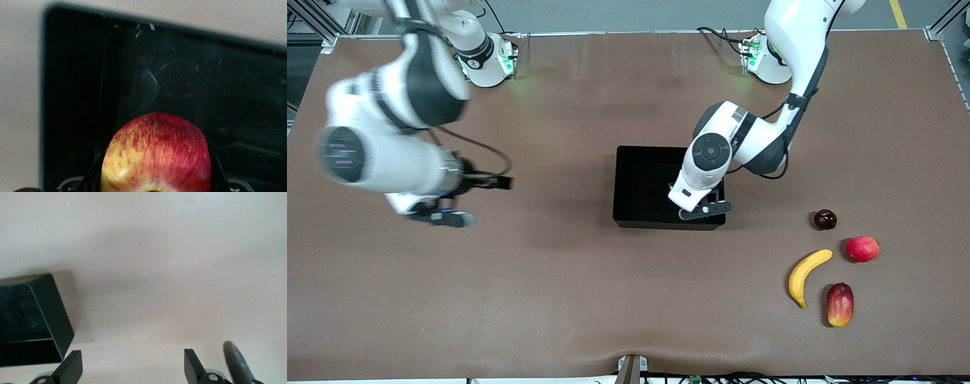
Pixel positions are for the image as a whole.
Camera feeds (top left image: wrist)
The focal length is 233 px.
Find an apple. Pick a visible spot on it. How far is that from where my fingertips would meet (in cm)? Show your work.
Where the fingertips would meet: at (159, 172), depth ≈ 16.4 cm
Apple: at (156, 172), depth ≈ 11.6 cm
Ahead = object depth − fingertip depth = 11.6 − 16.4 = -4.8 cm
Right of the fingertips ≈ 0.2 cm
Down from the fingertips ≈ -1.8 cm
Distance = √(ahead² + right² + down²) = √((-4.8)² + 0.2² + (-1.8)²) = 5.1 cm
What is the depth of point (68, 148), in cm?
21.9
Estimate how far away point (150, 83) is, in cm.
26.4
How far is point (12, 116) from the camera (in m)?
0.296
